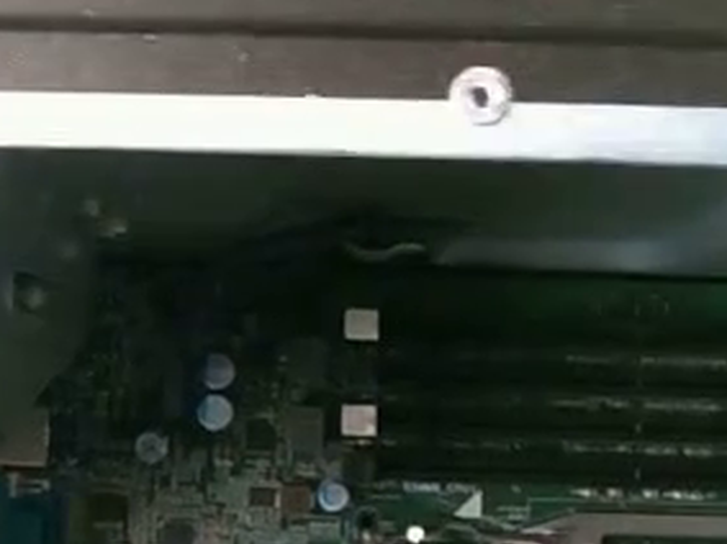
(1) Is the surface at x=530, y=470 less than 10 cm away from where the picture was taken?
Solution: Nope
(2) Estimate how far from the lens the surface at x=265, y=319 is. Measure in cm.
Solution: 23.2 cm
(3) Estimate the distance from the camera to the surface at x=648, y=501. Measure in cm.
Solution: 23.1 cm
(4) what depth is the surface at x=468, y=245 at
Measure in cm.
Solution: 22.0 cm
